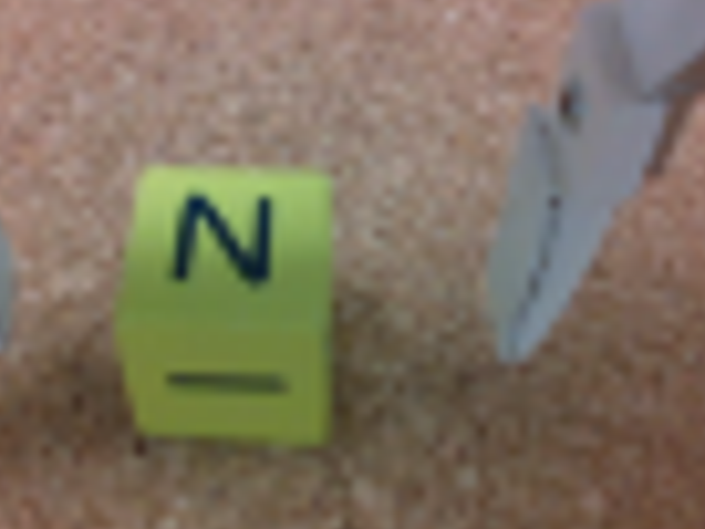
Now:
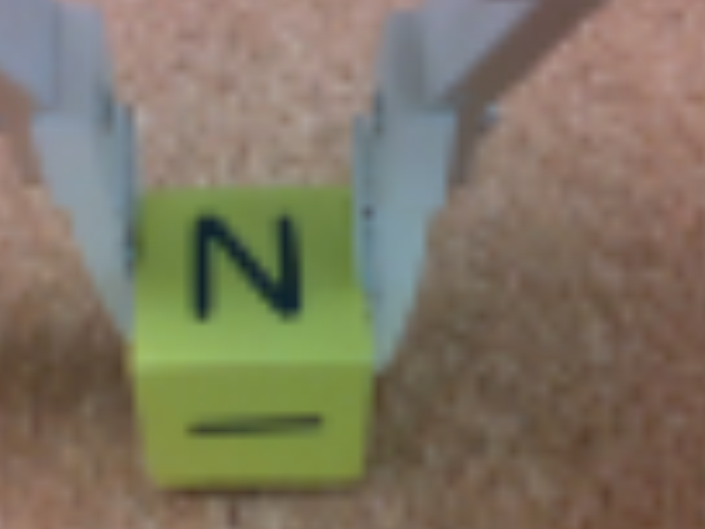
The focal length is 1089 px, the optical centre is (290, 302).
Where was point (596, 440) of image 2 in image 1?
[474, 382]
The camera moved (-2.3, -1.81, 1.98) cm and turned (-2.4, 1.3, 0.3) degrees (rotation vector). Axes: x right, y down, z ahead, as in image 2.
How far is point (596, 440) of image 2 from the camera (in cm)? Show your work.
Same point in image 1: (474, 382)
Lens distortion: small
Without the rotation = (474, 382) rotated by (2.4, -1.3, -0.3) degrees = (449, 335)
Shift in x = 449 − 596 = -147 px
Pixels from centre = 449 − 290 = 159 px
Depth = (focal length × move right − pixels from centre × move ahead) / shift = (1089 × (-2.3) − 159 × 1.98) / (-147) = (-2504.7 − 314.82) / (-147) = -2819.52 / (-147) = 19.2 cm
